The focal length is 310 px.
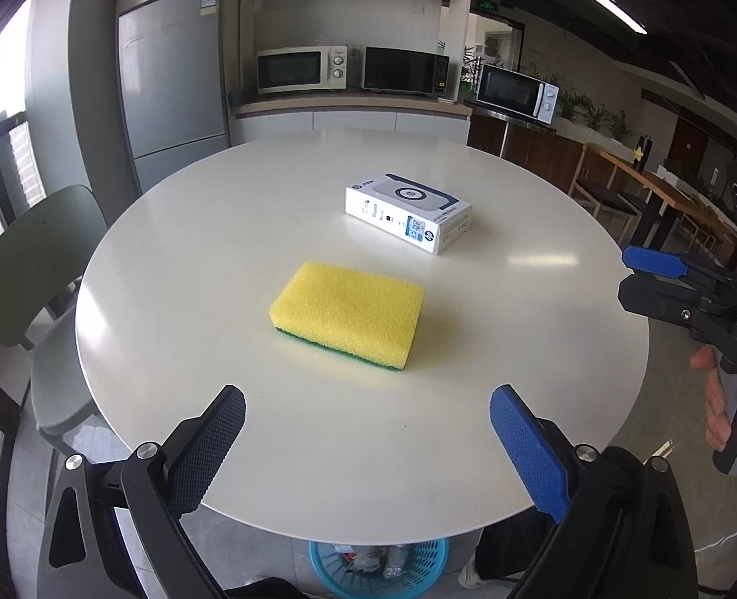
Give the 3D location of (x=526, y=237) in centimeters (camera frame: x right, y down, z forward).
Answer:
(19.0, -7.5, 32.6)

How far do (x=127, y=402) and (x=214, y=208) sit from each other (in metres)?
0.27

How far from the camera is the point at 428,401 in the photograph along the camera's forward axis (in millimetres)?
173

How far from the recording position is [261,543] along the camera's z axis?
586 mm

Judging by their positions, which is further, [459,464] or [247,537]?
[247,537]

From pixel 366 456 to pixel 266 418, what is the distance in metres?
0.06

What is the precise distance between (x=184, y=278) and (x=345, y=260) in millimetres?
152

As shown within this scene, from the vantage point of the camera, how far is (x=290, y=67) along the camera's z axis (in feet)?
3.74

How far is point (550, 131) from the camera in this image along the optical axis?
4.195 ft

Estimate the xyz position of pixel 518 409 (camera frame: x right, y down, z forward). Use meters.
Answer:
(0.049, 0.036, 0.086)

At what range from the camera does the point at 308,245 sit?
0.28 meters

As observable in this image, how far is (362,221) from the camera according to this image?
12.68 inches

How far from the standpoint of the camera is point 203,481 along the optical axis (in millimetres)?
70

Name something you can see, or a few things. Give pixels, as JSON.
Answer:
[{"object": "basket", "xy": [412, 568]}]

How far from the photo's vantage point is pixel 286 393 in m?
0.17

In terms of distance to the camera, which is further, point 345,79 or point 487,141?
point 487,141

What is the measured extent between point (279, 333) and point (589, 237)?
43.0cm

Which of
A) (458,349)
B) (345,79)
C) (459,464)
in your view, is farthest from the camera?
(345,79)
